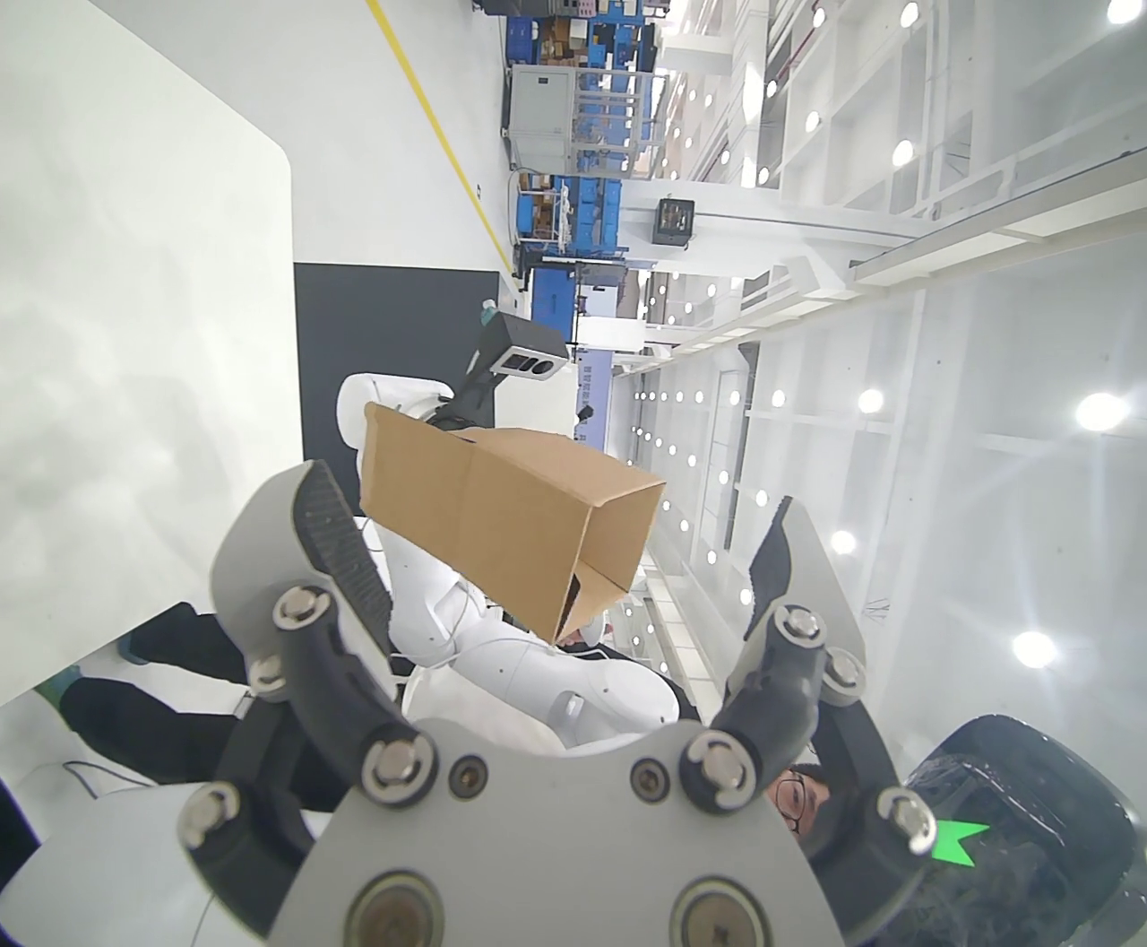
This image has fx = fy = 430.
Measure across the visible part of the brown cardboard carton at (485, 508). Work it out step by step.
Physical size ≈ 19.1 cm
Edge pixels: (363, 457), (634, 571)
Size in pixels = √((634 - 363)² + (571 - 457)²) = 294 px
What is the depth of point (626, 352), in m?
7.816
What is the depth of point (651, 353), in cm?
793.4
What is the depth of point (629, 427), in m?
8.352
